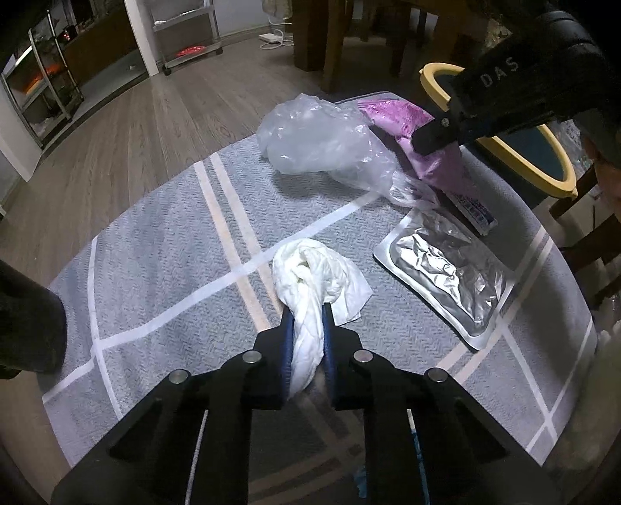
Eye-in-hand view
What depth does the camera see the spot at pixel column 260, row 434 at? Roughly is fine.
about 0.10 meters
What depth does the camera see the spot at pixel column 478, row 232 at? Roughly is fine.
about 0.15 meters
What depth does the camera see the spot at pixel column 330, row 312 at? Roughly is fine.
about 0.11 meters
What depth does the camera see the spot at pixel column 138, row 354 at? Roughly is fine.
about 0.11 meters
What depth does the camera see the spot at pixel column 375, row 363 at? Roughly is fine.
about 0.07 meters
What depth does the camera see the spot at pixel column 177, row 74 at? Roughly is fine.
about 0.82 meters
